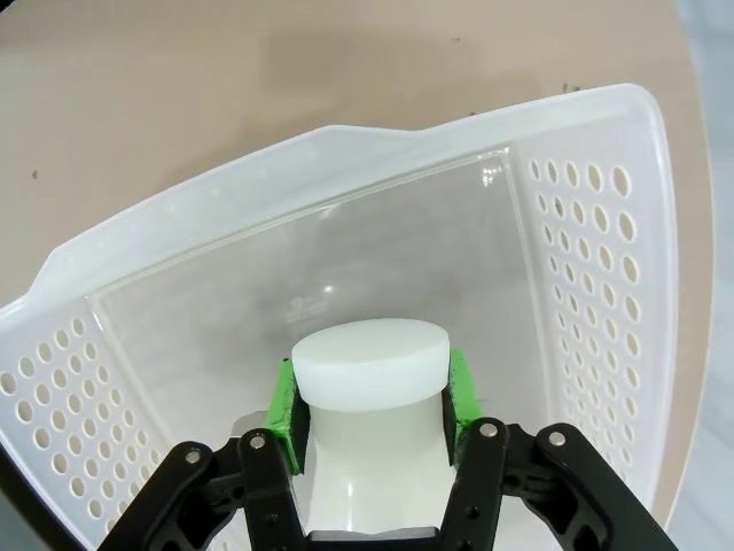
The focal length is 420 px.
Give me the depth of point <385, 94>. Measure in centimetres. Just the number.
14.0
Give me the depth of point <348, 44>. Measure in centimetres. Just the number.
13.3
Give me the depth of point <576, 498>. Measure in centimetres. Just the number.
7.8
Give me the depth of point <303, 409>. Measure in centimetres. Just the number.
13.2
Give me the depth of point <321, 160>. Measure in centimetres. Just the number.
7.4
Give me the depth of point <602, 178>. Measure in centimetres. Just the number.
9.8
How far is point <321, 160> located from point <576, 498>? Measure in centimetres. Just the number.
9.2
